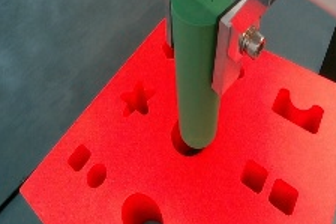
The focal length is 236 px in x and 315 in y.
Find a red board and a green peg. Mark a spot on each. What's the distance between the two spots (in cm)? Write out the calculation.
Red board: at (149, 158), depth ≈ 21.0 cm
Green peg: at (197, 68), depth ≈ 12.9 cm
Offset across the image ≈ 6.4 cm
Depth offset = 21.0 - 12.9 = 8.1 cm
Distance = √(offset across the image² + depth offset²) = √(6.4² + 8.1²) = 10.3 cm
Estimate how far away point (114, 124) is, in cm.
23.2
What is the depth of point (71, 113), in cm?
29.0
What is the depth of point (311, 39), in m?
0.333
